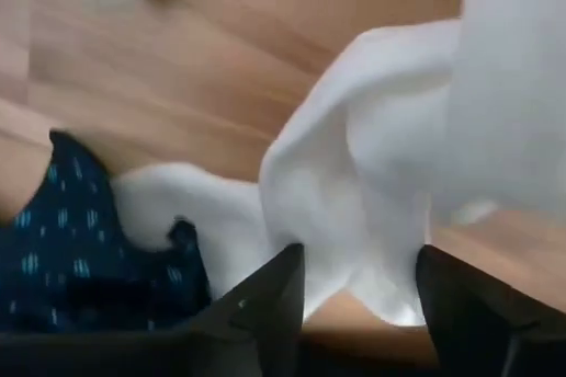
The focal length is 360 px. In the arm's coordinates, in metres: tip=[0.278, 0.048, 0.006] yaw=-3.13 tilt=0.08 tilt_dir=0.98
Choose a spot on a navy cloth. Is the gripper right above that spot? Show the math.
Navy cloth: at (68, 281)
Spot straight below the gripper: (368, 241)
Error right in the image ≈ -0.090 m
Error up in the image ≈ -0.004 m
Image right, in the arm's axes = (cos(yaw), sin(yaw)) = (cos(-3.13), sin(-3.13)) = (-1.000, -0.012)
Image up, in the arm's axes = (-sin(yaw), cos(yaw)) = (0.012, -1.000)
Move = error right · image right + error up · image up = -0.090 · (-1.000, -0.012) + (-0.004) · (0.012, -1.000) = (0.090, 0.005) m
Goal = tip + move = (0.278, 0.048) + (0.090, 0.005) = (0.368, 0.053) m
Length of the move = √(0.090² + 0.005²) = 0.090 m
Lined up (within 0.02 m)? 0.090 ≥ 0.02, so no
